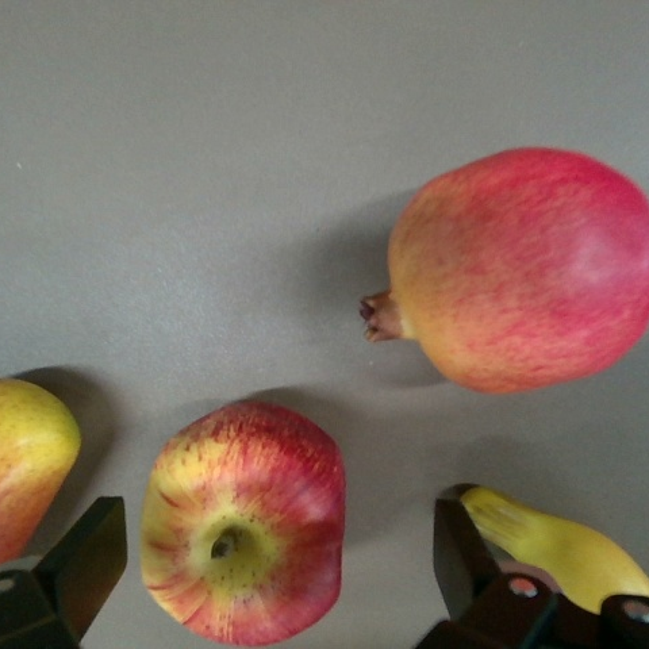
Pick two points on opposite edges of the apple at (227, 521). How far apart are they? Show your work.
Physical size ≈ 6.0 cm
Endpoints: (142, 517), (344, 528)
Size in the image = √((344 - 142)² + (528 - 517)²) = 202 px
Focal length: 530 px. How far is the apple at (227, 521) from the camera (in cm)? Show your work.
Depth = focal length × physical size / size in the image = 530 × 6.0 / 202 = 15.7 cm
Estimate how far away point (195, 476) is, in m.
0.151
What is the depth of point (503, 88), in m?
0.195
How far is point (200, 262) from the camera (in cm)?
20.8
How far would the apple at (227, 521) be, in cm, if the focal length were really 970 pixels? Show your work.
Depth = focal length × physical size / size in the image = 970 × 6.0 / 202 = 28.8 cm
